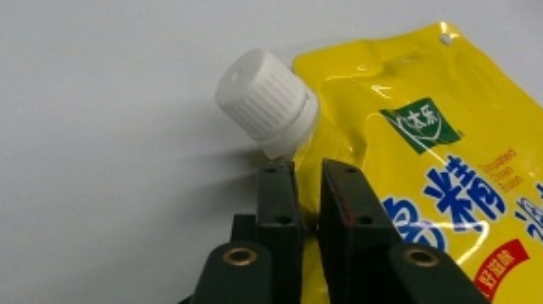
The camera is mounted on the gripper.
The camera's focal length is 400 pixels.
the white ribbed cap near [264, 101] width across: 0.7 in
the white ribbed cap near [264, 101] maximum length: 1.0 in
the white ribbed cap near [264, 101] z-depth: 3.6 in
